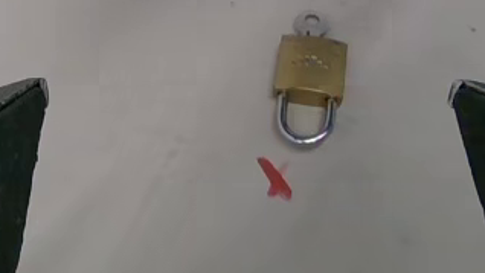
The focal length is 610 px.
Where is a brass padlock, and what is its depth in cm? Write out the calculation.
Position in the image: (310, 69)
Edges: (275, 73), (344, 83)
Size in the image = √((344 - 275)² + (83 - 73)²) = 70 px
Actual size ≈ 2.3 cm
Depth = focal length × actual size / size in the image = 610 × 2.3 / 70 = 20.0 cm
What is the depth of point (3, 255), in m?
0.081
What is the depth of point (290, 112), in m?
0.196
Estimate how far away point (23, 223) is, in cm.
9.0
